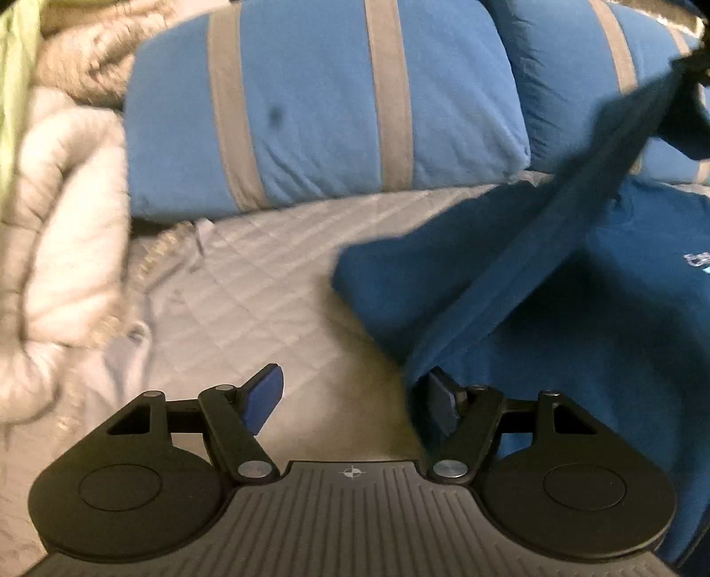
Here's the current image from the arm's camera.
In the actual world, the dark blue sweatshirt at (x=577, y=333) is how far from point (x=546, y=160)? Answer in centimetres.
30.1 centimetres.
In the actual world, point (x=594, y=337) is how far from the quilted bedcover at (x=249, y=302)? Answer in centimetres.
27.5 centimetres.
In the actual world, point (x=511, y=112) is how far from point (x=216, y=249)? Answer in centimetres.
40.5 centimetres.
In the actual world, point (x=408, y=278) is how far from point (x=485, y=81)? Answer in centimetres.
29.2 centimetres.
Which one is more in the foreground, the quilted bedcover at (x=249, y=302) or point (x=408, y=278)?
Point (x=408, y=278).
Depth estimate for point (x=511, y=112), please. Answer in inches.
13.0 inches.
